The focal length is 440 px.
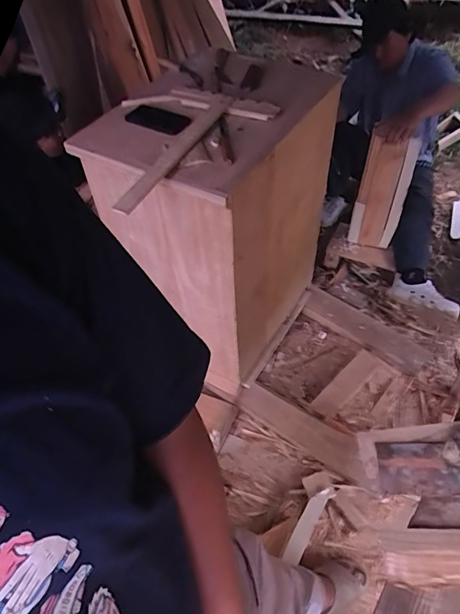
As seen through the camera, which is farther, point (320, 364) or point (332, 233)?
point (332, 233)

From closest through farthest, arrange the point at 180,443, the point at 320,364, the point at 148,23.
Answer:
the point at 180,443
the point at 320,364
the point at 148,23

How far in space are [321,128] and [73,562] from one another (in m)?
1.230

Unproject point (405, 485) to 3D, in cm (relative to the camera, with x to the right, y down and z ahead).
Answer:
(29.6, 30.0, 73.8)

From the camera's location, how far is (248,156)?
1.030 meters

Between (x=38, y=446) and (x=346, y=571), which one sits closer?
(x=38, y=446)

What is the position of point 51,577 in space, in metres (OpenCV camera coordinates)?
(-0.088, 0.134, 0.217)

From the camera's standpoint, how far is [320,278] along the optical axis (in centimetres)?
192.7

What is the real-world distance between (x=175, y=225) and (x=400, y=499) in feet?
3.475

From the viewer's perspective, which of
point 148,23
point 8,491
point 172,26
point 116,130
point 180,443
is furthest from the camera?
point 172,26

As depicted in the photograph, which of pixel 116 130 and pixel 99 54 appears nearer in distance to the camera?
pixel 116 130

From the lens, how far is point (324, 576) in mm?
1158

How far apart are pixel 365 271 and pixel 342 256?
4.66 inches

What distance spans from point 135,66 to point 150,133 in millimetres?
1221

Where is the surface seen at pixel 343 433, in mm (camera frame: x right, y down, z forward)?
(373, 417, 1444)

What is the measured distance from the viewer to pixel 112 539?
0.255 metres

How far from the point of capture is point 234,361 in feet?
4.760

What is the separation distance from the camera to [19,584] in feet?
0.666

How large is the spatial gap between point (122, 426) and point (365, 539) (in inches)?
50.53

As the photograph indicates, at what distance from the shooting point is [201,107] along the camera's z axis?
114.6 cm

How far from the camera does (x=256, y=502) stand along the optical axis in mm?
1379

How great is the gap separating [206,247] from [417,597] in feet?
2.596

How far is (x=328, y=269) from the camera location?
1.945 m
